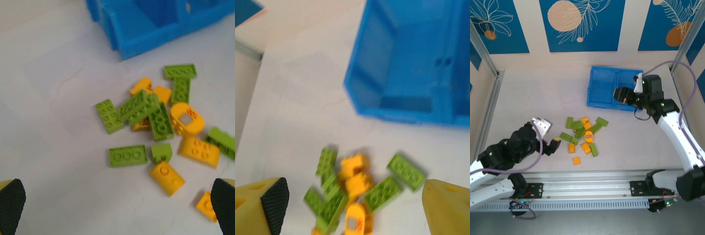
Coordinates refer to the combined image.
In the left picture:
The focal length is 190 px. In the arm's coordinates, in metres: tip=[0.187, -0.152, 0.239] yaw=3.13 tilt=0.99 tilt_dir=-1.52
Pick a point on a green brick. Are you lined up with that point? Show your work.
Green brick: pixel (139, 105)
Going straight down, the gripper lands at: (133, 217)
Error right in the image ≈ 0.021 m
Error up in the image ≈ 0.161 m
Image right, in the arm's axes = (cos(yaw), sin(yaw)) = (cos(3.13), sin(3.13)) = (-1.000, 0.012)
Image up, in the arm's axes = (-sin(yaw), cos(yaw)) = (-0.012, -1.000)
Move = error right · image right + error up · image up = 0.021 · (-1.000, 0.012) + 0.161 · (-0.012, -1.000) = (-0.023, -0.161) m
Goal = tip + move = (0.187, -0.152) + (-0.023, -0.161) = (0.164, -0.313) m
Distance to move = √((-0.023)² + (-0.161)²) = 0.163 m
Lined up (within 0.02 m)? 0.163 ≥ 0.02, so no
